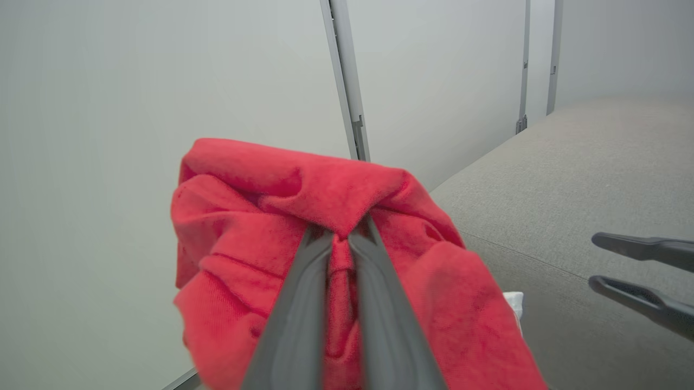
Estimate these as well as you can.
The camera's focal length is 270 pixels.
Quick one: depth of the spot at 447,112? A rough figure will do. 101 centimeters
The spot at 334,122 — depth? A rough figure will do. 72 centimeters
Which object, the spot at 140,84 or the spot at 375,117, has more distance to the camera? the spot at 375,117
Which is nearer to the camera, would you say: the spot at 457,41 or the spot at 161,75? the spot at 161,75
